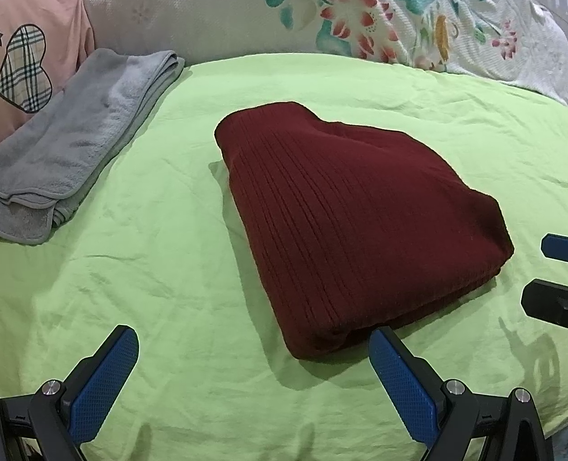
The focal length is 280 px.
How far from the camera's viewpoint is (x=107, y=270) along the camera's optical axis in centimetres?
23.8

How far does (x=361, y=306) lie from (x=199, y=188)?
0.769 feet

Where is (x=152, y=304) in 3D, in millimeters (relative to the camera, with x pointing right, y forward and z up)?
(-114, 218, -64)

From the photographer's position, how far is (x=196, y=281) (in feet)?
0.77

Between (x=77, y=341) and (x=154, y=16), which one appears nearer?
(x=77, y=341)

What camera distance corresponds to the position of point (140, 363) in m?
0.18

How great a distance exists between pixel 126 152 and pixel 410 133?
1.497 feet

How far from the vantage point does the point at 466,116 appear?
0.43 m

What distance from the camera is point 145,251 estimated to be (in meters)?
0.26

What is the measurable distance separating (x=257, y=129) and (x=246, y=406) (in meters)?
0.25

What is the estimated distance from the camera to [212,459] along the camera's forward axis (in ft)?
0.47

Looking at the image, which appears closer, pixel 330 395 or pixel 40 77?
pixel 330 395

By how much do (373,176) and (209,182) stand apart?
0.19 meters

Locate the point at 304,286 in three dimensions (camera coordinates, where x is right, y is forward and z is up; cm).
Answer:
(1.3, 16.8, -3.4)

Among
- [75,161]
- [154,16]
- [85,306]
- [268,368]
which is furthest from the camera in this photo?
[154,16]

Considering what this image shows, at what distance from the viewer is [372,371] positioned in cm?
17.9

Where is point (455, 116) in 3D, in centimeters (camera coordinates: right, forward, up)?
(33.6, 43.4, 22.2)

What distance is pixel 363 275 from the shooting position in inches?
6.55

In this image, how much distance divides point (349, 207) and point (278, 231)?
0.172 ft

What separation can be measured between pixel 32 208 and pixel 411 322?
0.44m

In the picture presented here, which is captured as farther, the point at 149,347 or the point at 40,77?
the point at 40,77

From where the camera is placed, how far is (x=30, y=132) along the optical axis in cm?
34.5

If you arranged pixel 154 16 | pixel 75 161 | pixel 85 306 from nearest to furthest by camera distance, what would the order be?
pixel 85 306 → pixel 75 161 → pixel 154 16
